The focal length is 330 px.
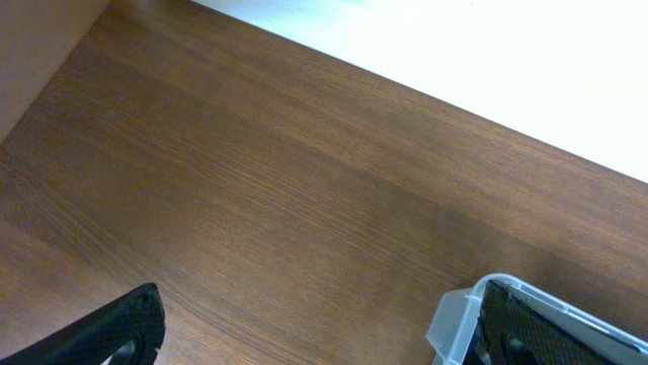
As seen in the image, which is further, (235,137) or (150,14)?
(150,14)

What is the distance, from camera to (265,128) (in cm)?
47.8

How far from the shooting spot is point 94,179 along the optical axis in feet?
1.51

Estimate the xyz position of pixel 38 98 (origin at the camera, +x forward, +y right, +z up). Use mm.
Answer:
(494, -434, 128)

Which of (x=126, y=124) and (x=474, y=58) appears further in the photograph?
(x=126, y=124)

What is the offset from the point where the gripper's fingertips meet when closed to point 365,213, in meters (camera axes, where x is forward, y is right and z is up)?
(0.349, 0.055, -0.007)

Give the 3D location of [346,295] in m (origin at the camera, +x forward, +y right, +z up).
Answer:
(0.418, 0.028, -0.143)

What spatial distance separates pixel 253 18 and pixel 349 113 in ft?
0.71

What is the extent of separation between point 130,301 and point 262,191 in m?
0.38

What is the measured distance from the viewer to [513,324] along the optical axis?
79 millimetres

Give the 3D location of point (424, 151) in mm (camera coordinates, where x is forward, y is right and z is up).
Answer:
(466, 142, 45)

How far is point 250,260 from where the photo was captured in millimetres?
430

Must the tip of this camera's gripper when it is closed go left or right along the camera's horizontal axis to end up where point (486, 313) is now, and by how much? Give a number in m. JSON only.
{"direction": "right", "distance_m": 0.047}

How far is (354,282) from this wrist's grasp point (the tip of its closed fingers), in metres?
0.34

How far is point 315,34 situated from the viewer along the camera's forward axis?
19.09 inches

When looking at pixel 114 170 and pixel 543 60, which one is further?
pixel 114 170

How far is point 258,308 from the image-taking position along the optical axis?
0.41 metres

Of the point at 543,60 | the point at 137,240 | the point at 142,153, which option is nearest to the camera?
the point at 543,60

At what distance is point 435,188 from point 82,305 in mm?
489

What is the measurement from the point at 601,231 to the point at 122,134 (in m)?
0.68

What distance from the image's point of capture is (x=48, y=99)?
1.617 ft

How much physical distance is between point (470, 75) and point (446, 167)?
4.90 inches

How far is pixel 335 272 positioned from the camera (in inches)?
16.75

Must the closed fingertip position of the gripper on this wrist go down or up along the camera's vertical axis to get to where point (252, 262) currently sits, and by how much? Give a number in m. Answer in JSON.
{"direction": "down", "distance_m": 0.069}

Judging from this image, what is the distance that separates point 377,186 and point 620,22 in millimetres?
290

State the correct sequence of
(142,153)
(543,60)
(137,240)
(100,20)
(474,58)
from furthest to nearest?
(100,20) → (142,153) → (137,240) → (474,58) → (543,60)

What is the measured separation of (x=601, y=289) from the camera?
1.363 feet
